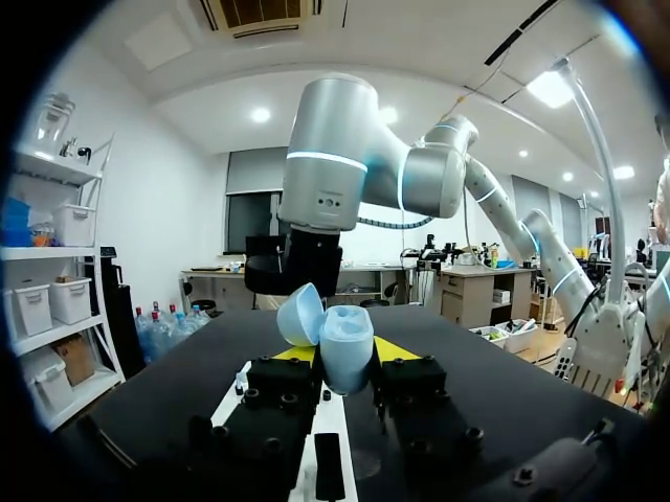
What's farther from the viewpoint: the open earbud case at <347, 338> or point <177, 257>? Point <177, 257>
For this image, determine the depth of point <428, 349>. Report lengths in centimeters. 39cm
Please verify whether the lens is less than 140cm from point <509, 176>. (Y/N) N
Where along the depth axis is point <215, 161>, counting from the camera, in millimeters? 2765mm
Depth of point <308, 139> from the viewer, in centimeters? 20cm
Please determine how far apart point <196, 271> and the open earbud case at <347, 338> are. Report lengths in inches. 105in
